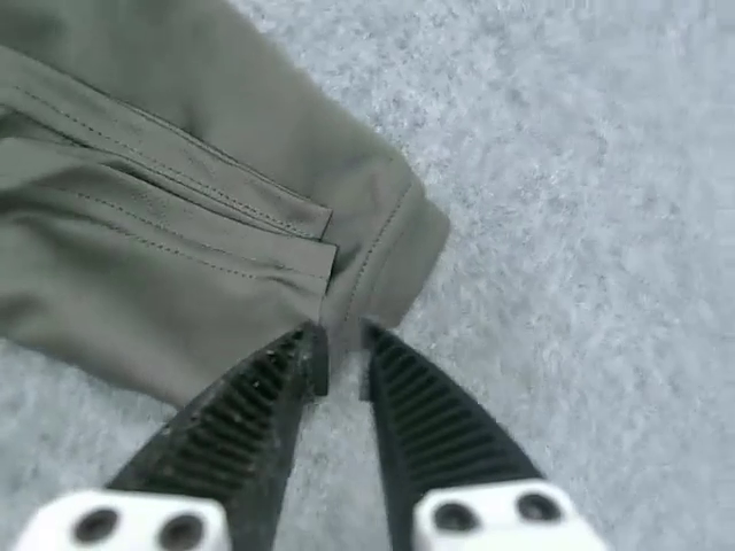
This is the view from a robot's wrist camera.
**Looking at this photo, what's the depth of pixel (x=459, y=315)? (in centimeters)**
Around 23.8 centimeters.

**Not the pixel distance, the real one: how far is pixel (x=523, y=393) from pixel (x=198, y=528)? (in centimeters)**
21.1 centimeters or so.

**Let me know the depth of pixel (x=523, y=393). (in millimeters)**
Close to 256 millimeters.

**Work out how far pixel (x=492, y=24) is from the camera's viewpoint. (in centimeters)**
23.6 centimeters or so.

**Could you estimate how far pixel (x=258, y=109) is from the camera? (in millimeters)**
Depth: 188 millimeters.

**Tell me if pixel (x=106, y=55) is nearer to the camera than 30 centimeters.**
yep

